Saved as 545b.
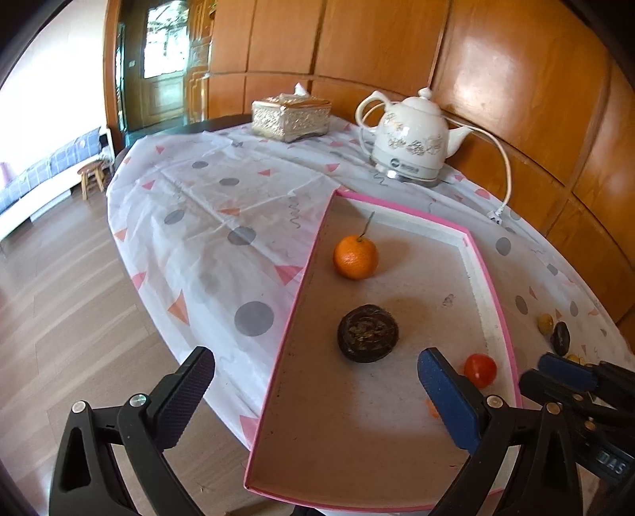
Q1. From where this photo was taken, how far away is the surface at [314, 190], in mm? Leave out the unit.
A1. 337

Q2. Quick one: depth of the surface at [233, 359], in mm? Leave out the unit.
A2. 170

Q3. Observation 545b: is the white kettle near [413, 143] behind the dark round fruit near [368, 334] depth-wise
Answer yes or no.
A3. yes

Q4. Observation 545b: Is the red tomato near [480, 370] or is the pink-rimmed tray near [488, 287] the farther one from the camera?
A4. pink-rimmed tray

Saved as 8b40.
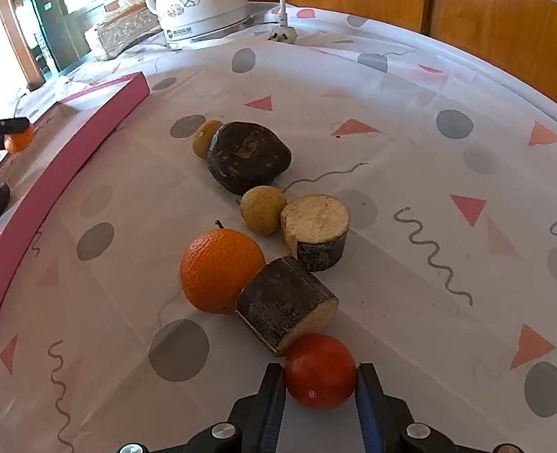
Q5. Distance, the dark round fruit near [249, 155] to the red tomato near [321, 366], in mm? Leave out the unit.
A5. 127

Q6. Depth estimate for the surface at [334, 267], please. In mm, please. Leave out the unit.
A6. 154

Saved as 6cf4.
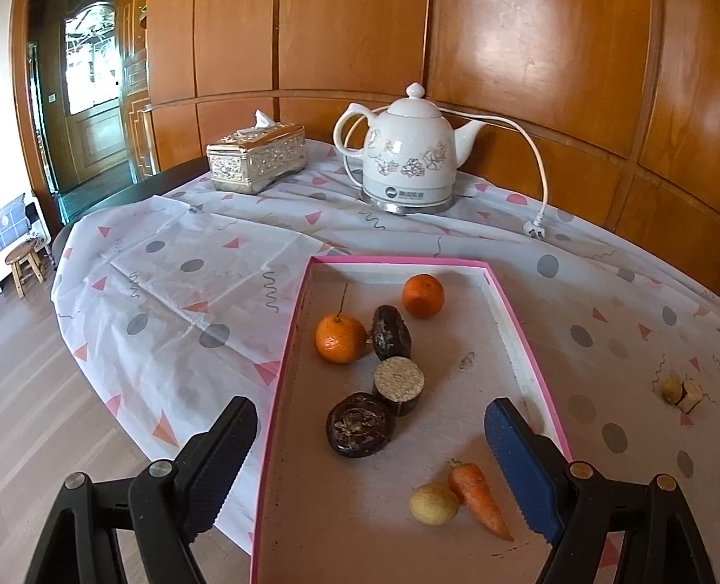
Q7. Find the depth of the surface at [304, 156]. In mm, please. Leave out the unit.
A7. 640

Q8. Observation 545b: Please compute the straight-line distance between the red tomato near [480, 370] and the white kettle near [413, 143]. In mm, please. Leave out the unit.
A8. 385

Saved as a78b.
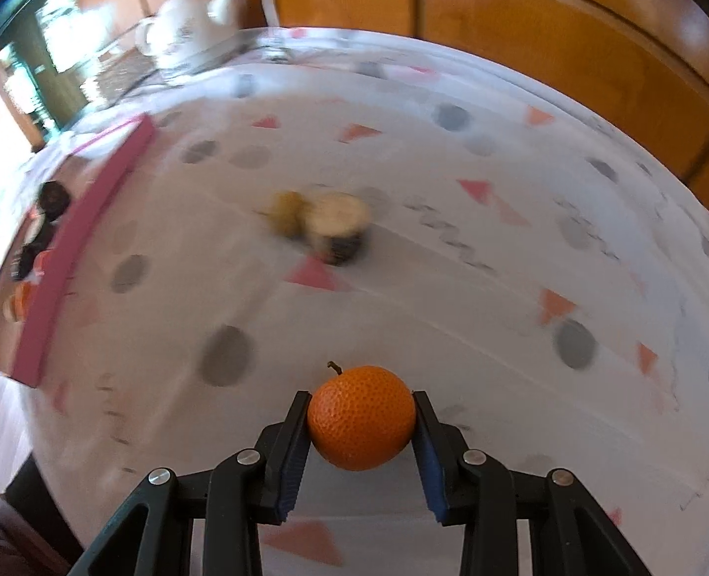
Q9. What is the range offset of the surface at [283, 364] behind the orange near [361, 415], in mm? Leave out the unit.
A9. 49

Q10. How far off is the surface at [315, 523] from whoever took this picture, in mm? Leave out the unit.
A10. 101

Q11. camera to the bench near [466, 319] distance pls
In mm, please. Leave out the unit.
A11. 147

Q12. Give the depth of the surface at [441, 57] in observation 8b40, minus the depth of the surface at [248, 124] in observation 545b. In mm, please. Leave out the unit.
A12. -312

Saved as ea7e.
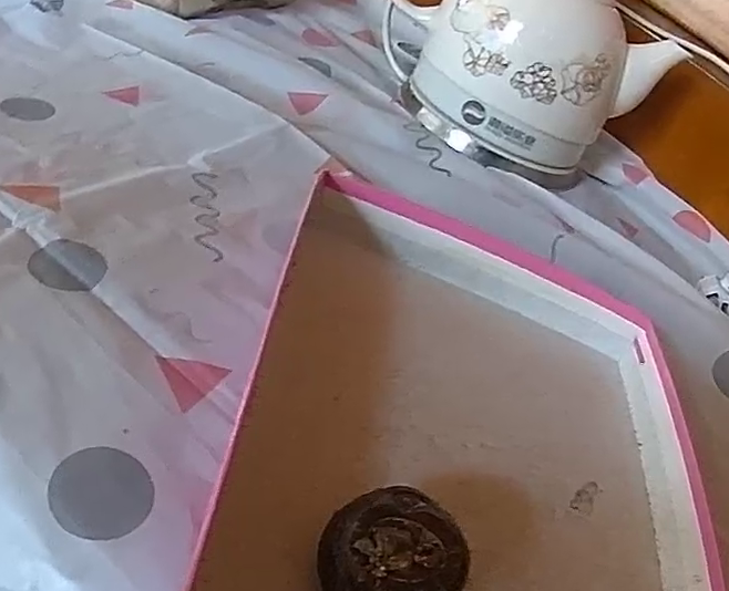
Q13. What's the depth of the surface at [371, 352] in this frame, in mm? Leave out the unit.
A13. 271

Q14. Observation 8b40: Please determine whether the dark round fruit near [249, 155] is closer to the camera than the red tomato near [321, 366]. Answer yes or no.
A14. no

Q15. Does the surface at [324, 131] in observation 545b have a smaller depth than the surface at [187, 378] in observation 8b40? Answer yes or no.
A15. no

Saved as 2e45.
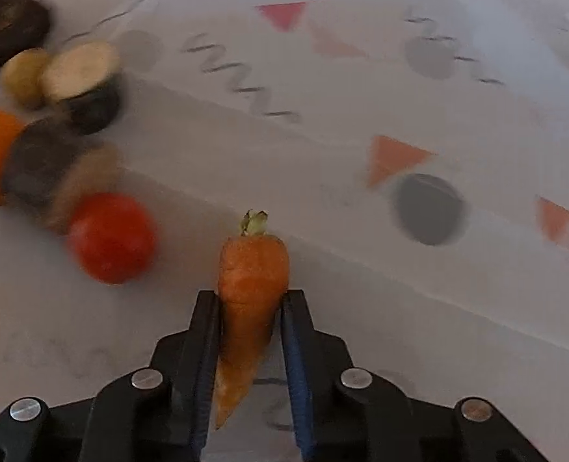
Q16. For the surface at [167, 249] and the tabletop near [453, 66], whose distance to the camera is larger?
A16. tabletop near [453, 66]

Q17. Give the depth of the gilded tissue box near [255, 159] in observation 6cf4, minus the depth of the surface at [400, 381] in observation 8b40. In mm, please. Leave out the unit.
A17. 418

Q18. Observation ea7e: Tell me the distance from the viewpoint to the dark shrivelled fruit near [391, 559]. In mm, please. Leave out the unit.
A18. 174

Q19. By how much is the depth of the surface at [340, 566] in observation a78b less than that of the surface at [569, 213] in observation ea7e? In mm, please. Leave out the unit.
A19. 368

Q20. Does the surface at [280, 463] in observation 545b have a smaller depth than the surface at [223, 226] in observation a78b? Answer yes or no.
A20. yes

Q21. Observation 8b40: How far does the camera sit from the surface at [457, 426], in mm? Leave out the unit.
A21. 96

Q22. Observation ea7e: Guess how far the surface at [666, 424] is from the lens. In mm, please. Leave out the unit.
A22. 291

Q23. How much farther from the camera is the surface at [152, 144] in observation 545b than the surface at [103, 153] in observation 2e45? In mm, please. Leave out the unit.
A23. 262

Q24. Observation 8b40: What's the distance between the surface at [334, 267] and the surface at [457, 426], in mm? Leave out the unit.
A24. 99

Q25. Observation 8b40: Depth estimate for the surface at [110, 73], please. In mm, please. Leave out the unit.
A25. 453

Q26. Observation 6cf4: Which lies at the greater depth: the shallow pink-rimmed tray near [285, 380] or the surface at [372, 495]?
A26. shallow pink-rimmed tray near [285, 380]

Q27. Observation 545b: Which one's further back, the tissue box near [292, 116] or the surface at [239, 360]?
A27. tissue box near [292, 116]

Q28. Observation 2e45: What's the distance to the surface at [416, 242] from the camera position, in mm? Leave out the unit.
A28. 147

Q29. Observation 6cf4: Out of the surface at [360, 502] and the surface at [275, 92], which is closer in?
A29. surface at [360, 502]

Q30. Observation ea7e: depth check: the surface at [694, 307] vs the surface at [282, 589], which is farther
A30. surface at [694, 307]

